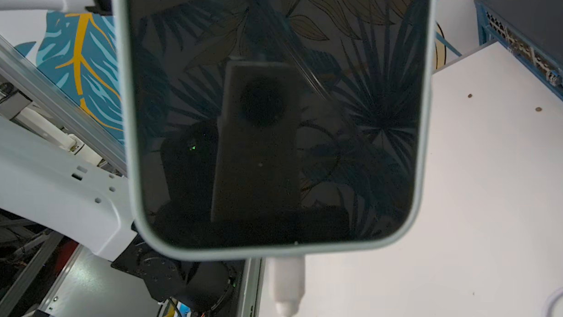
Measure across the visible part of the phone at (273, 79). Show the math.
Physical size ≈ 6.9 cm
Edges: (120, 79), (429, 79)
Apparent size = 429 − 120 = 309 px
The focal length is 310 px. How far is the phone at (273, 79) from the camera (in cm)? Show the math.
Distance from the camera = focal length × physical size ÷ apparent size = 310 × 6.9 ÷ 309 = 6.9 cm
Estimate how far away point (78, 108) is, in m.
0.596
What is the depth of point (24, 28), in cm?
50.7
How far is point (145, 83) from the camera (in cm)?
6.6
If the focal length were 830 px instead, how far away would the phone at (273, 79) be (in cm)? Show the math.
Distance from the camera = focal length × physical size ÷ apparent size = 830 × 6.9 ÷ 309 = 18.5 cm
